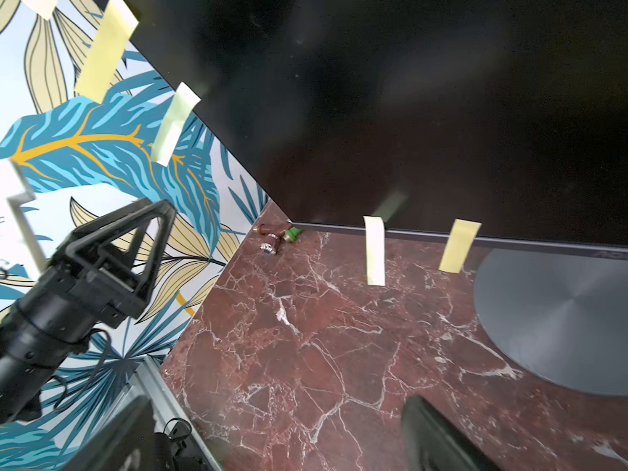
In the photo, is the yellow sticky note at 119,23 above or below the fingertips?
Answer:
above
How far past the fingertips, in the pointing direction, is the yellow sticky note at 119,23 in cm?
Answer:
roughly 18.5 centimetres
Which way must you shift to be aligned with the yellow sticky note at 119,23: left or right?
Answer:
left
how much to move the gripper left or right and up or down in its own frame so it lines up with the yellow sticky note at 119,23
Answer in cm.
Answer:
11.5 centimetres to the left / 13.2 centimetres up
